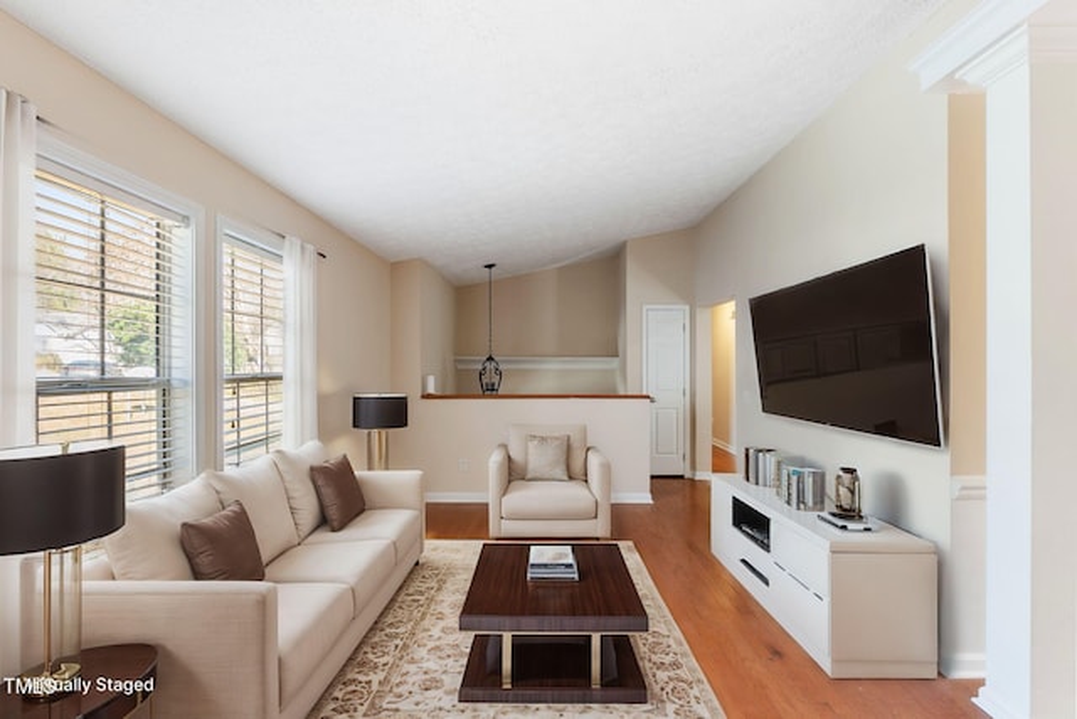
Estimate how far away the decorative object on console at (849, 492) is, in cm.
297.5
